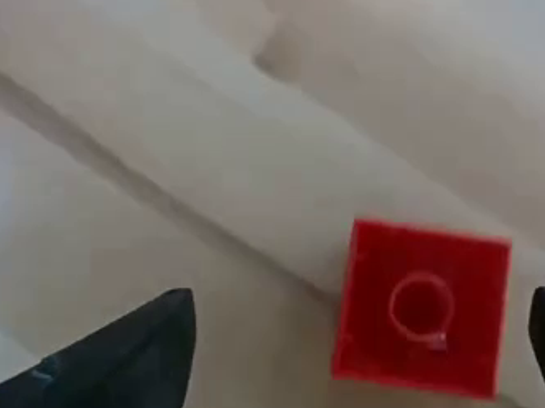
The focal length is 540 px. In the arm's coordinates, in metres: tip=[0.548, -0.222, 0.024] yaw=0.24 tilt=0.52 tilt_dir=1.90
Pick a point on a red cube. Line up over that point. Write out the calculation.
Red cube: at (423, 295)
Where the gripper would land: (375, 315)
Offset right in the image ≈ 0.010 m
Offset up in the image ≈ 0.005 m
Image right, in the arm's axes = (cos(yaw), sin(yaw)) = (cos(0.24), sin(0.24)) = (0.971, 0.238)
Image up, in the arm's axes = (-sin(yaw), cos(yaw)) = (-0.238, 0.971)
Move = offset right · image right + offset up · image up = 0.010 · (0.971, 0.238) + 0.005 · (-0.238, 0.971) = (0.009, 0.007) m
Target = tip + move = (0.548, -0.222) + (0.009, 0.007) = (0.557, -0.215) m
Length of the move = √(0.009² + 0.007²) = 0.011 m
Lined up before moving (within 0.02 m)? 0.011 < 0.02, so yes
